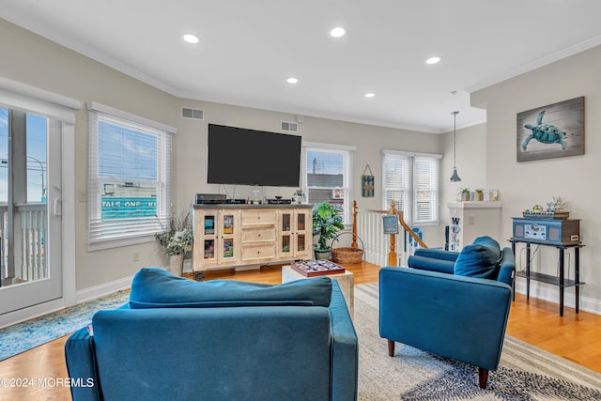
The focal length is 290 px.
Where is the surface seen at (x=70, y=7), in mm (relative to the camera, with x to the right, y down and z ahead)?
(-1915, -1613, 2412)

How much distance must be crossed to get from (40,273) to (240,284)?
281 centimetres

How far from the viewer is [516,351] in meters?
2.14

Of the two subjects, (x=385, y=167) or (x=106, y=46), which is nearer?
(x=106, y=46)

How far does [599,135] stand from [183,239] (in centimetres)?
477

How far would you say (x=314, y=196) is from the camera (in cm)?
539

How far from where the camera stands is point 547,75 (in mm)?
3230

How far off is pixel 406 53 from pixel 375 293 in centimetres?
272

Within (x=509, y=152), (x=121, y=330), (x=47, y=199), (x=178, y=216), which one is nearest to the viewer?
(x=121, y=330)

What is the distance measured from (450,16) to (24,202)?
422cm

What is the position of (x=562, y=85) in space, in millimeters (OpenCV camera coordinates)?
(2813, -1232, 3111)

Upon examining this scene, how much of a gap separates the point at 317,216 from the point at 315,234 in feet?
1.03

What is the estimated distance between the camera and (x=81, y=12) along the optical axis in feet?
8.14

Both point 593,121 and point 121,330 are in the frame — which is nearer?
point 121,330

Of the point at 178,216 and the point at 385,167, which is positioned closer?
the point at 178,216

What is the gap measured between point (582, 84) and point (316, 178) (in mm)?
3637

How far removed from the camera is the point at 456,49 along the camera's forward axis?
3.04m

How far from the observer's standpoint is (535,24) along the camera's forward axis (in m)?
2.60

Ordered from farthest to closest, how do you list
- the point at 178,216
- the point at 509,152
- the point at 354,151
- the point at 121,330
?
the point at 354,151 → the point at 178,216 → the point at 509,152 → the point at 121,330

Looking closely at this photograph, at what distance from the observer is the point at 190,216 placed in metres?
4.37

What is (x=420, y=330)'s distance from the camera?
6.05 ft

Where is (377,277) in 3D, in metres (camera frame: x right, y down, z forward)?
(1.09, 1.09, 4.11)

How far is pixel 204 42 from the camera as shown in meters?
2.95
